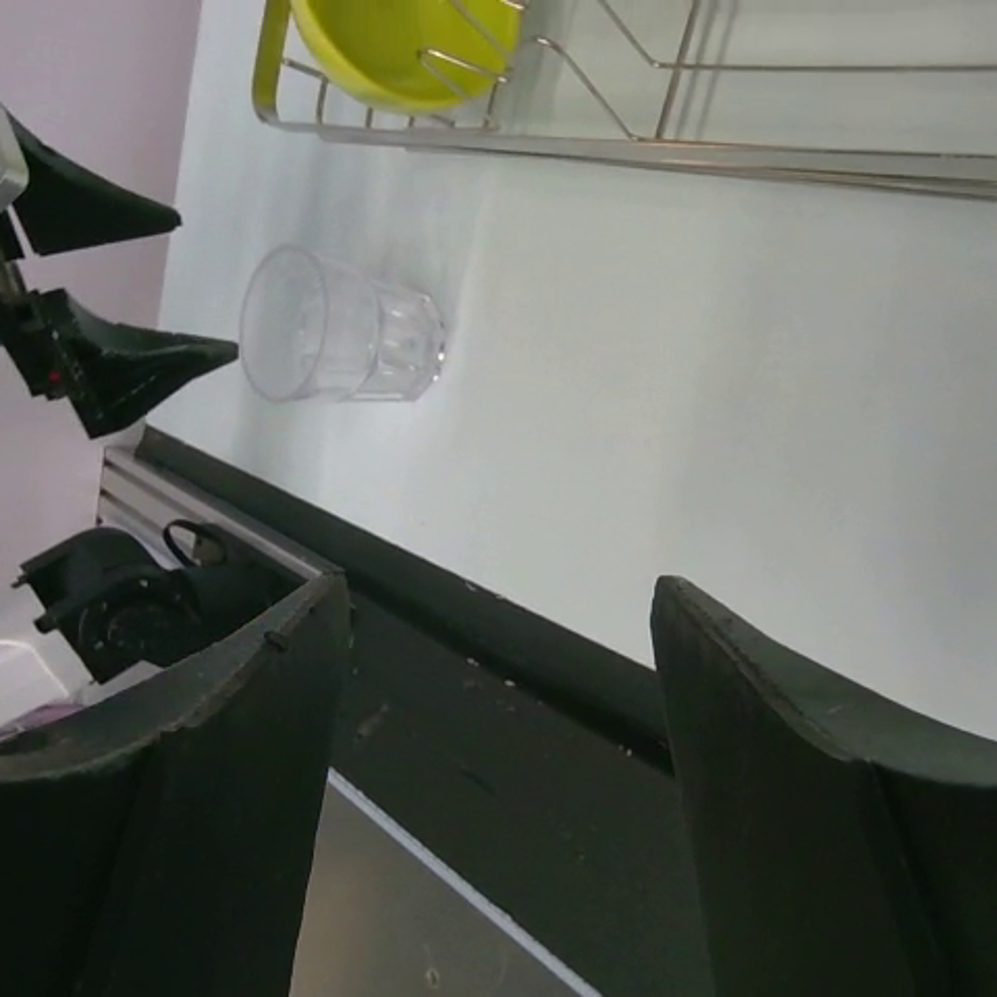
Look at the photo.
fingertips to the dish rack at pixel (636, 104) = 0.31 meters
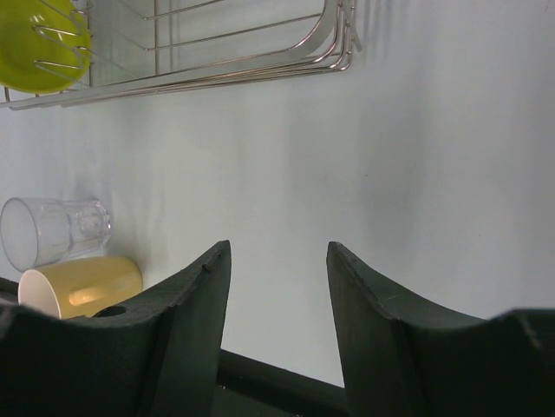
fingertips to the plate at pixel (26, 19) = 0.37 meters
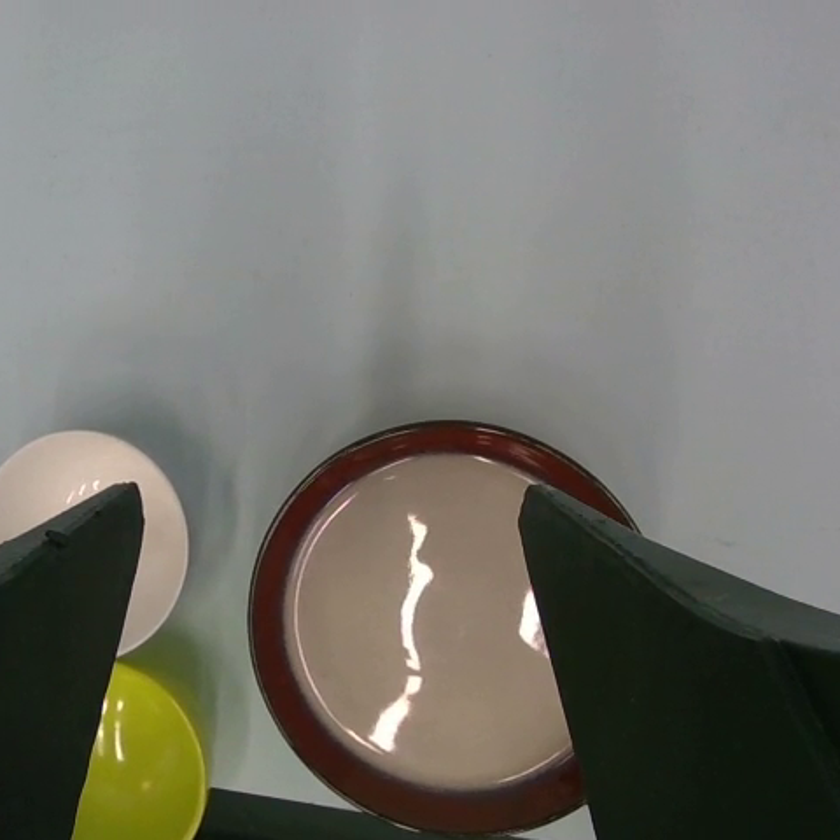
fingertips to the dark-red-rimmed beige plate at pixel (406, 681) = 0.25 meters
